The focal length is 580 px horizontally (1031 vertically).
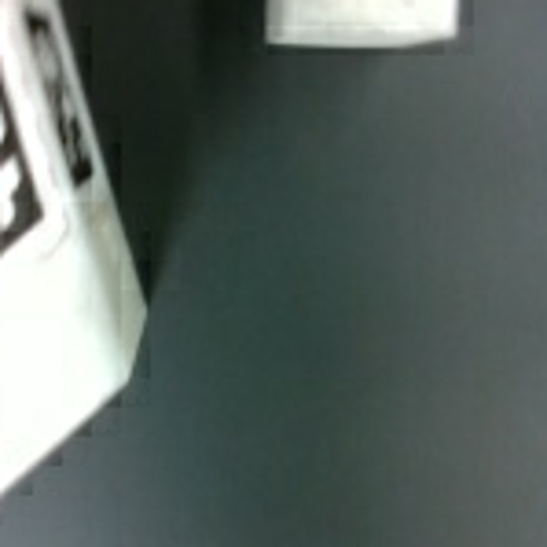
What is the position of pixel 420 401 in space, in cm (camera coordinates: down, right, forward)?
(1.8, 3.6, 14.2)

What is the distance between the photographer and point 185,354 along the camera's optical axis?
13.4cm

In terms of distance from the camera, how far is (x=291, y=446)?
0.139 metres

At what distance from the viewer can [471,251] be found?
0.140 m

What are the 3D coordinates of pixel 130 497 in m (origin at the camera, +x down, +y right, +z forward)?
(0.030, -0.034, 0.136)

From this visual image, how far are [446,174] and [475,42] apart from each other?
1.7 centimetres

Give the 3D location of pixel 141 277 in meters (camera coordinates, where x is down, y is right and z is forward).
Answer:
(0.000, -0.030, 0.132)

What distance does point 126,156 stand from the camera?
5.07 inches

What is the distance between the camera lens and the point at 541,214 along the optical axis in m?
0.141

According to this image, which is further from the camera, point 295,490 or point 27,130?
point 295,490

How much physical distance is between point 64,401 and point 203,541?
0.162 feet

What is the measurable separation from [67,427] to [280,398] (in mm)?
53

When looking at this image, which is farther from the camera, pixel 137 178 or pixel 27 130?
pixel 137 178

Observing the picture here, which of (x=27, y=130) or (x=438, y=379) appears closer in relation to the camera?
(x=27, y=130)

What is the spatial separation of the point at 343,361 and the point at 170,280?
4.2cm

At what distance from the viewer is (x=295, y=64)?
0.131m

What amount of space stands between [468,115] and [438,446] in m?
0.045

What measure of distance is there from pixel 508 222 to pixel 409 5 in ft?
0.173

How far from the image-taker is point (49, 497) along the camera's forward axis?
134 mm

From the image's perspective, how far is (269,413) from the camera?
0.138m

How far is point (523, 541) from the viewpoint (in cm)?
14.9
